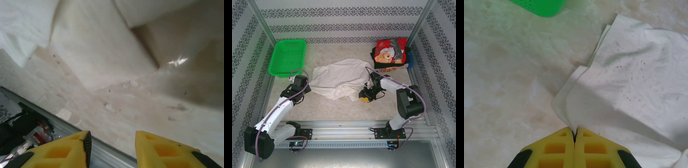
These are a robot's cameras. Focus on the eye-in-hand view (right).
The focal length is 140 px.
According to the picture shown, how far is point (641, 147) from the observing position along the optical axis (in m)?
0.233

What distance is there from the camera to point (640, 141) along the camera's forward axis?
0.236 m

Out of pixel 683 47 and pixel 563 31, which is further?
pixel 683 47

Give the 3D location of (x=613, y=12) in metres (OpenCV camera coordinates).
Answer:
(0.084, -0.156, 0.293)

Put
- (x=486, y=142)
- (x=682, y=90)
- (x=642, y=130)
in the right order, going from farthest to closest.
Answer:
(x=682, y=90)
(x=642, y=130)
(x=486, y=142)

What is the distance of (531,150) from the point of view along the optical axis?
0.207ft

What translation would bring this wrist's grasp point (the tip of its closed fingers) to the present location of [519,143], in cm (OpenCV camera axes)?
(-7.9, 5.0, 10.4)

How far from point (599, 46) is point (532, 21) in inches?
5.12

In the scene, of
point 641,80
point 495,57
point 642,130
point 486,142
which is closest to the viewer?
point 486,142

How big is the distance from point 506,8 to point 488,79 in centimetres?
13.2

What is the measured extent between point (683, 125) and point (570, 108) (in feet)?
0.758

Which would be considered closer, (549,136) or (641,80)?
(549,136)

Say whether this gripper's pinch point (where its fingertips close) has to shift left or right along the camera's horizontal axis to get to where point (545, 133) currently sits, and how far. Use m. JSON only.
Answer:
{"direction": "left", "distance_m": 0.044}

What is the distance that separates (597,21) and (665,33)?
15.4cm

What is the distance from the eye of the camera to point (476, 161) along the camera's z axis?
181 mm

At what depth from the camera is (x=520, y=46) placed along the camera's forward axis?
0.755 feet

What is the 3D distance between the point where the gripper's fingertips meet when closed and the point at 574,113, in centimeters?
13.2

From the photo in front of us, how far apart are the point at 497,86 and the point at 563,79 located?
0.102m

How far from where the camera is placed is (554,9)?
0.755ft

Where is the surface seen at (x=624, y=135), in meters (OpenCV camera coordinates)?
(0.087, 0.086, 0.236)

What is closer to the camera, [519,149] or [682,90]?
[519,149]

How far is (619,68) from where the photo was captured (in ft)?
0.835

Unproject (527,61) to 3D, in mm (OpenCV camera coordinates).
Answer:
(-76, -40, 227)

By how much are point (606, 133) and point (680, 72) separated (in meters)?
0.221

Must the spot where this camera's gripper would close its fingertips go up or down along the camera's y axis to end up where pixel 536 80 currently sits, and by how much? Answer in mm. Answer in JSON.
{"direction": "up", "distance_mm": 41}

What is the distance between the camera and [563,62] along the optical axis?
0.793 feet

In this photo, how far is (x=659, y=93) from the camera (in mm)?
274
